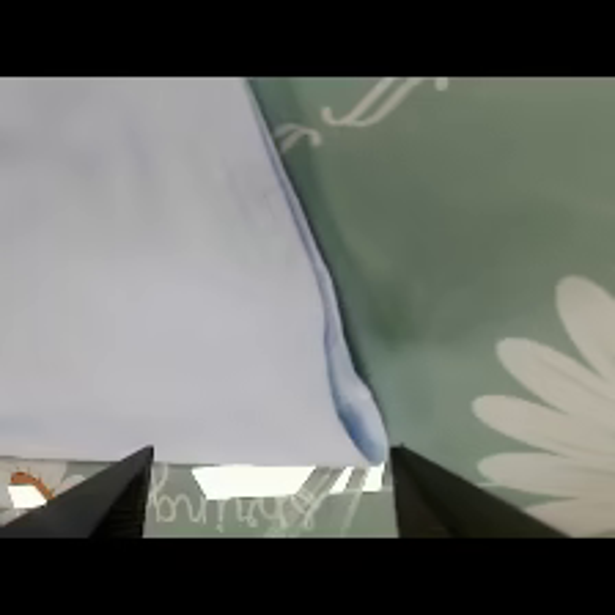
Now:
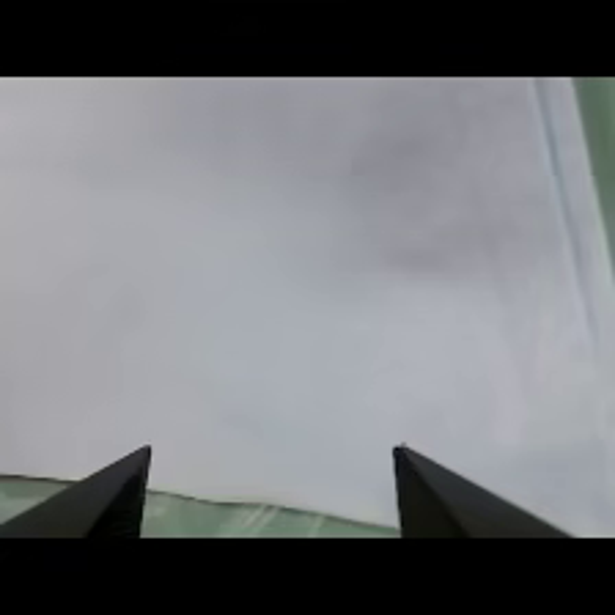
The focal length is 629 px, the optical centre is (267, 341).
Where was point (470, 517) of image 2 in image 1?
on the gripper
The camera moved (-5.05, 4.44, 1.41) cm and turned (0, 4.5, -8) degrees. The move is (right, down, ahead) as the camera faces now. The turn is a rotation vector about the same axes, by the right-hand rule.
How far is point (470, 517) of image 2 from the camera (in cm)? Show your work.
Same point in image 1: it moves with the camera, so can't triangulate
Estimated depth ≈ 14.3 cm
